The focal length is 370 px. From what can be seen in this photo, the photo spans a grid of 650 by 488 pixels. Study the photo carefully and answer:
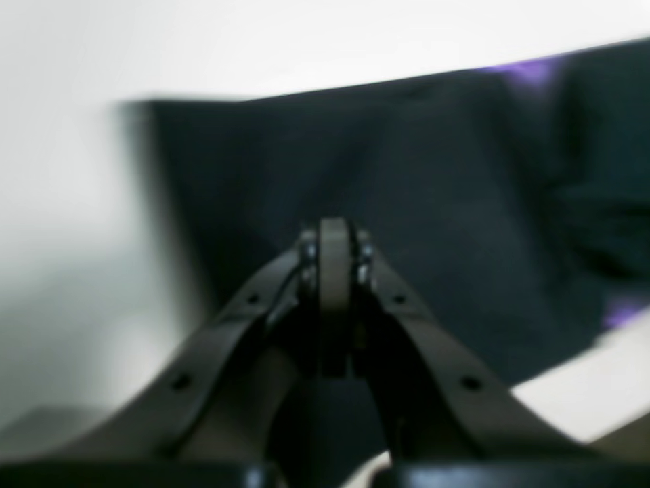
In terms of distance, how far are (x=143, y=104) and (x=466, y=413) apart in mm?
164

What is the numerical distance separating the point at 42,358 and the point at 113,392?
2.8cm

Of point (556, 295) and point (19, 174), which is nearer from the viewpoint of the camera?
point (19, 174)

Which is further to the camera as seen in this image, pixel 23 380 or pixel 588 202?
pixel 588 202

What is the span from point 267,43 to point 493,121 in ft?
0.47

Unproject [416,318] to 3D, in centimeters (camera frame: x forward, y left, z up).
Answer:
(7.9, -2.0, -1.6)

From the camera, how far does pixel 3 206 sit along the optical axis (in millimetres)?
137

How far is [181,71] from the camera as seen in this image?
0.534 feet

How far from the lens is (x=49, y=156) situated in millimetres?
143

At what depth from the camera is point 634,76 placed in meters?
0.28

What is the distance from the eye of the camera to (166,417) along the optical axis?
55 millimetres

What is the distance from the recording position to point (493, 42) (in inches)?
9.20

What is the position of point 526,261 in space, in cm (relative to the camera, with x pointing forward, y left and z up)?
(22.8, -12.6, -1.1)

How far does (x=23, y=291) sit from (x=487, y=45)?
0.904 feet

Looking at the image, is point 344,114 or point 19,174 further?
point 344,114

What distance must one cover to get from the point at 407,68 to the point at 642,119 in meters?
0.21

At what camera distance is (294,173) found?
0.598ft

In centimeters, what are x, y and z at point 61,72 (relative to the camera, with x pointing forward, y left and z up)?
(14.7, 10.5, 6.8)

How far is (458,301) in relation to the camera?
20.6 centimetres

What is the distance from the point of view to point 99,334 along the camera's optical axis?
14.3cm

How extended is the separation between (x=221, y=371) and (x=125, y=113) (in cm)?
13.4
